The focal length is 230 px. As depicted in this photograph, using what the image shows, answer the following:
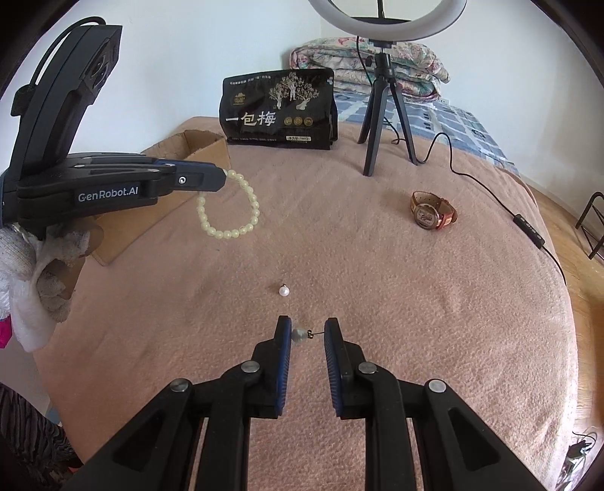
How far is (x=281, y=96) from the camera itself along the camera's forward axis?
34.5 cm

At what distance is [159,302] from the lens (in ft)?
0.639

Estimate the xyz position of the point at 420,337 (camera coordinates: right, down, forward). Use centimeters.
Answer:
(9.4, 6.1, 16.4)

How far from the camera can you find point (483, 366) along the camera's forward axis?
13.8 centimetres

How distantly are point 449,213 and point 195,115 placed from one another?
0.790 metres

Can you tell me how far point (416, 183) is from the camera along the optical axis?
0.308 m

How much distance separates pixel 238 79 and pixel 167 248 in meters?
0.364

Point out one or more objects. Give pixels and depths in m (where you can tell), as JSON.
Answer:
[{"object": "cable", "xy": [491, 193]}, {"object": "brown-strapped watch", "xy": [432, 215], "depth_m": 0.234}, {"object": "bracelet", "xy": [227, 234]}, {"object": "pearl earring", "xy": [299, 335]}]

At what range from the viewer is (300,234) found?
0.243 m

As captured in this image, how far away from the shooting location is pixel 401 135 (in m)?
0.439

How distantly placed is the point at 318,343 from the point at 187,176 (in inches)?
5.97

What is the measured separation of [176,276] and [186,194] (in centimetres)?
14.3

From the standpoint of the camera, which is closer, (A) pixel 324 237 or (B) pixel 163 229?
(A) pixel 324 237

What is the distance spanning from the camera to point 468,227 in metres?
0.243

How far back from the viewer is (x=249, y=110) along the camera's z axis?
1.230 ft

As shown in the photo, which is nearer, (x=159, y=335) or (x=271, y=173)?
(x=159, y=335)

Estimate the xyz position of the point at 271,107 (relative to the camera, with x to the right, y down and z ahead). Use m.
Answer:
(-0.060, -0.291, 0.365)

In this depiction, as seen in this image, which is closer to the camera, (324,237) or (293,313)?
(293,313)
